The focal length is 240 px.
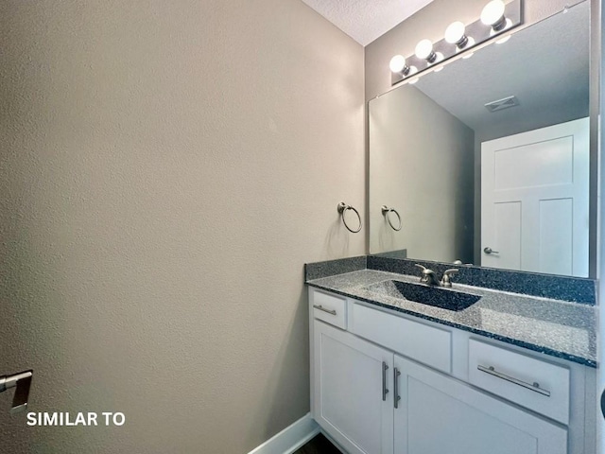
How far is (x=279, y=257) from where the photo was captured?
127 cm

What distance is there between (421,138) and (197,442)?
1984 millimetres

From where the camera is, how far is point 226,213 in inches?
43.3

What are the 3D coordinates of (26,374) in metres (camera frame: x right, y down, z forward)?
(-0.75, 0.40, 0.66)

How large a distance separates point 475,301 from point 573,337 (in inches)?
15.7

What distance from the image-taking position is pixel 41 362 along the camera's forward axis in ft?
2.43

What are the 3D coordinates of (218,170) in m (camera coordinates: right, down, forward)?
(-0.37, -0.25, 1.07)

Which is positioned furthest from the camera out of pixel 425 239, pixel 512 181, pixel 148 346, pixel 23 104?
pixel 425 239

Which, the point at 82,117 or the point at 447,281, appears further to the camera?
the point at 447,281

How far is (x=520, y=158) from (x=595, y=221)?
378mm

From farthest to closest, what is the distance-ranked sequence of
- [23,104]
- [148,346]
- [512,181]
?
[512,181] → [148,346] → [23,104]

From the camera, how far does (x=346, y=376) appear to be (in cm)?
119

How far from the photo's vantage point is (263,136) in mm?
1207

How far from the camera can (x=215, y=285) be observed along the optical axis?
1070 millimetres

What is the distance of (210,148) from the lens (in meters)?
1.05

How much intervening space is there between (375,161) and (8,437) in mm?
2013

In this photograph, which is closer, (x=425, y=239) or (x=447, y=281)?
(x=447, y=281)

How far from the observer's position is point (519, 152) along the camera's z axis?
1.14 metres

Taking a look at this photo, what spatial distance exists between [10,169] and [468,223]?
1854 millimetres

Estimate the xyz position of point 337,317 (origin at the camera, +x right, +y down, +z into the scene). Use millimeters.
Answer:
(179, 457, 1220)

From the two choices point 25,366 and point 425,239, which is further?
point 425,239

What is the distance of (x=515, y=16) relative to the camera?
1.10m

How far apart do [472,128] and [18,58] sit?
6.03 ft
